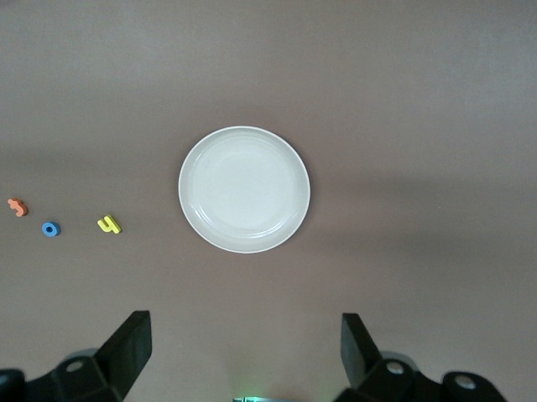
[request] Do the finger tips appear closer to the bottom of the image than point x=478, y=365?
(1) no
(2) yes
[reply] (1) no
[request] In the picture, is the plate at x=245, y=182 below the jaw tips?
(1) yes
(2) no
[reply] (2) no
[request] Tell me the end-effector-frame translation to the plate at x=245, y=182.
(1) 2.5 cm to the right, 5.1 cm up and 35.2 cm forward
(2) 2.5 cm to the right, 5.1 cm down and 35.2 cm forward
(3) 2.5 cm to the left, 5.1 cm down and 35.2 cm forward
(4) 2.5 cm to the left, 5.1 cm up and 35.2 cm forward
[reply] (4) 2.5 cm to the left, 5.1 cm up and 35.2 cm forward
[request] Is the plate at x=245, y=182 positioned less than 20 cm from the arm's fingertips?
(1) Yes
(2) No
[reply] (2) No
